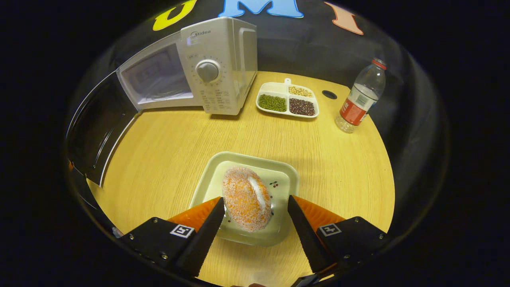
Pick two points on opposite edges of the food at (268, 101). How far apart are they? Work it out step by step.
Physical span ≈ 7.1 cm
Edges: (258, 100), (286, 105)
Apparent span = sqrt((286 - 258)^2 + (105 - 100)^2) = 28 px
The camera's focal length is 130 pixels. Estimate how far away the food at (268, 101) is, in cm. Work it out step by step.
Distance = focal length * physical span / apparent span = 130 * 7.1 / 28 = 33.0 cm
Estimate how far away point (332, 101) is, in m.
0.330
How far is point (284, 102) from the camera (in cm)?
30.5
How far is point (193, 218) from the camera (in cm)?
9.1
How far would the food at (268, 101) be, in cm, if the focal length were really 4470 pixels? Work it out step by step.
Distance = focal length * physical span / apparent span = 4470 * 7.1 / 28 = 1133.5 cm
